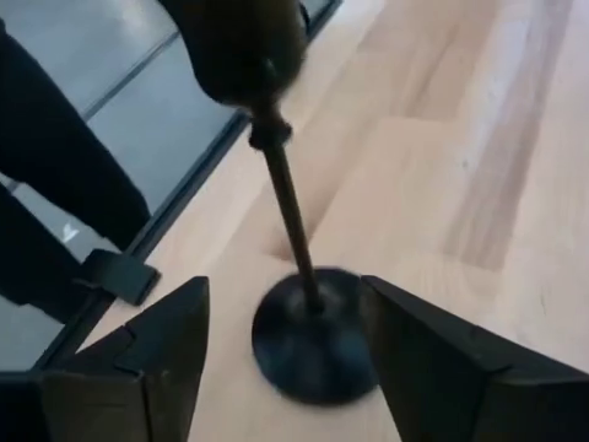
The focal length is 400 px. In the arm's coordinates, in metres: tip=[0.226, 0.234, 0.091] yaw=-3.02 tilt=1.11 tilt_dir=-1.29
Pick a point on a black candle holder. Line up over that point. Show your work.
Black candle holder: pixel (309, 338)
Going straight down, the gripper lands at: (337, 401)
Error right in the picture ≈ -0.008 m
Error up in the picture ≈ 0.027 m
Picture right, in the arm's axes = (cos(yaw), sin(yaw)) = (cos(-3.02), sin(-3.02)) = (-0.993, -0.121)
Picture up, in the arm's axes = (-sin(yaw), cos(yaw)) = (0.121, -0.993)
Move = error right × picture right + error up × picture up = -0.008 × (-0.993, -0.121) + 0.027 × (0.121, -0.993) = (0.011, -0.026) m
New position = tip + move = (0.226, 0.234) + (0.011, -0.026) = (0.237, 0.208) m
Length of the move = √(0.011² + (-0.026)²) = 0.028 m
Lined up already (within 0.02 m)? 0.028 ≥ 0.02, so no
